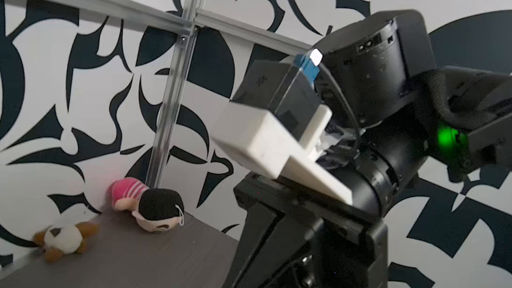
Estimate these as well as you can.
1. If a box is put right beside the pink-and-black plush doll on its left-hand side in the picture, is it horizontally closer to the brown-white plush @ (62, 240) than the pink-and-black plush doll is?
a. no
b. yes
b.
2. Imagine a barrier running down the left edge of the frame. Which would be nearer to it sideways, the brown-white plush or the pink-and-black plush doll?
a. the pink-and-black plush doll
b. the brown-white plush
b.
